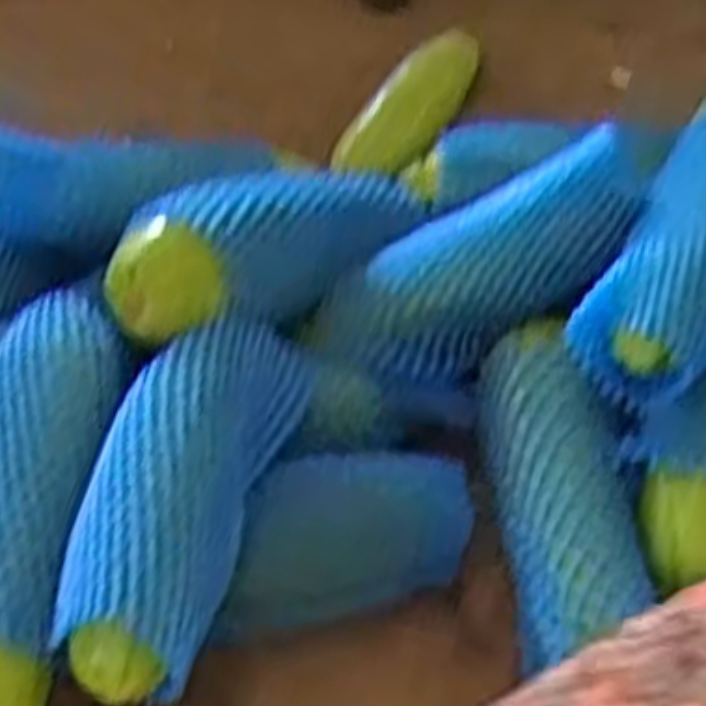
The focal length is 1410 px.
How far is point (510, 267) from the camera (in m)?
0.68
